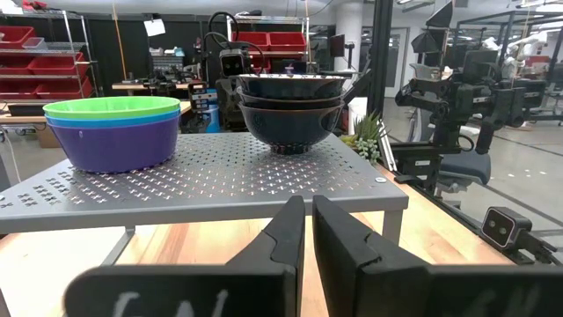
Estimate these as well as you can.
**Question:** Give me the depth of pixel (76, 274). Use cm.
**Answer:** 34.1 centimetres

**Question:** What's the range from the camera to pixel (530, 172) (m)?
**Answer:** 2.972 metres

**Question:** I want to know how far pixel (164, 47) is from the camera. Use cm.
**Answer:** 423.7 centimetres

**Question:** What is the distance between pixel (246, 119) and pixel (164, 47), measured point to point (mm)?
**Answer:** 4607 millimetres

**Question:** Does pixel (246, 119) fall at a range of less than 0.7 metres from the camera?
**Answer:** yes

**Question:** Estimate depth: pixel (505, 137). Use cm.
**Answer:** 430.7 centimetres

